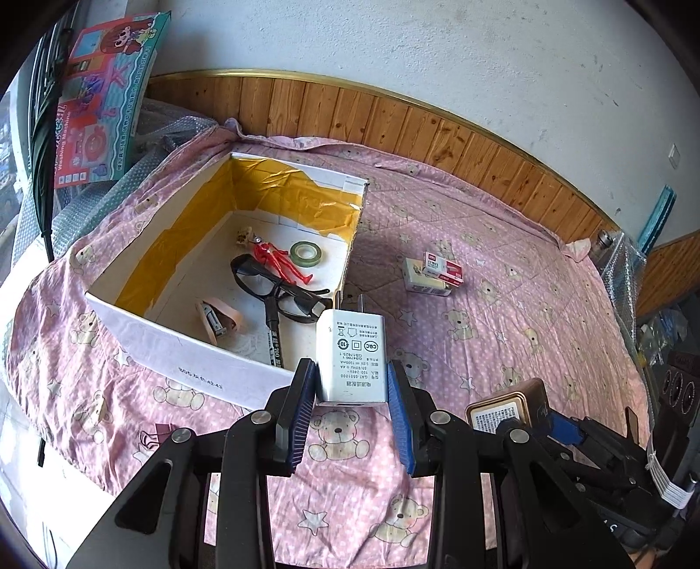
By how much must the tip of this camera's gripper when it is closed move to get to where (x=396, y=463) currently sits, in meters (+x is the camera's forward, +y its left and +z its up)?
(0.103, -0.047, -0.134)

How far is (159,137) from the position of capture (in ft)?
1.541

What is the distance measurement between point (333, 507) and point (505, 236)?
0.746 meters

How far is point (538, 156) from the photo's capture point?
23.02 inches

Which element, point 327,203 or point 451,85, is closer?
point 327,203

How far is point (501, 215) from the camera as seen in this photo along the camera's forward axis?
0.722 m

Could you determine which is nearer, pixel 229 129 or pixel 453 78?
pixel 453 78

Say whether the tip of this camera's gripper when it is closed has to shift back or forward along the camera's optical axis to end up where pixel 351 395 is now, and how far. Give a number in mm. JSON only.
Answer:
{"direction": "back", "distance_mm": 24}

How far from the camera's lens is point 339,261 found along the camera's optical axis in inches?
16.46

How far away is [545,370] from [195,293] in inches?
22.97

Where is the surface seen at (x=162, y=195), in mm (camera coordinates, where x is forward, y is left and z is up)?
(428, 388, 209)

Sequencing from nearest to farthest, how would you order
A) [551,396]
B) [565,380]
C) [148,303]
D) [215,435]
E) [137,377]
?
[215,435] → [137,377] → [148,303] → [551,396] → [565,380]

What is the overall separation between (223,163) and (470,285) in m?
0.472

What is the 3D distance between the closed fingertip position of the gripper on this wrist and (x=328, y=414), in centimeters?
16.7

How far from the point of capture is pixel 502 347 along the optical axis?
0.389 metres

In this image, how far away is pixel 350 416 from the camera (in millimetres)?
273

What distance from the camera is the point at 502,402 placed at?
13.8 centimetres

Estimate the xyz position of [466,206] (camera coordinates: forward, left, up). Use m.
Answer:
(0.702, -0.340, 0.263)

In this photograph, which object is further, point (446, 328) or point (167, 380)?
point (446, 328)

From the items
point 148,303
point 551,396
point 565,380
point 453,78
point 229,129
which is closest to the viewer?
point 148,303

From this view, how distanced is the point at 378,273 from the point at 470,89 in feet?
1.890

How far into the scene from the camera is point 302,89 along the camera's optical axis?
1.795ft

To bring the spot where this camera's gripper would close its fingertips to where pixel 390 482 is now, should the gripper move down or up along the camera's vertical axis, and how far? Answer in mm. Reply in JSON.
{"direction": "down", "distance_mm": 150}

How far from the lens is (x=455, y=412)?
0.300 meters

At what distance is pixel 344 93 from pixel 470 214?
0.475 meters

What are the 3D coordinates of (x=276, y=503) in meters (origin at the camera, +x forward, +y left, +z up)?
(0.191, 0.069, -0.194)

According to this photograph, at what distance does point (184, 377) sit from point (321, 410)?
15.0 centimetres
